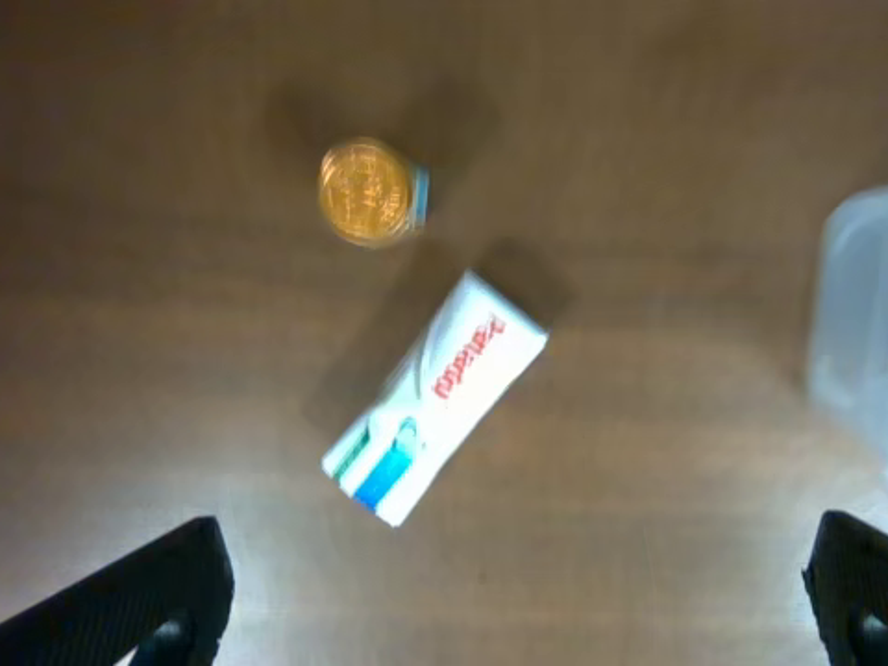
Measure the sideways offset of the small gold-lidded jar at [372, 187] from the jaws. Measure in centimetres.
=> Left: 6.3 centimetres
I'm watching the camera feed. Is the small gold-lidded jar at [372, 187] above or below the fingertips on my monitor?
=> Above
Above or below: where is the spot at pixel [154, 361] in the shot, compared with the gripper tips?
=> Above
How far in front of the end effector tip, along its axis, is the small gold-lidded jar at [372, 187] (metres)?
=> 0.181 metres
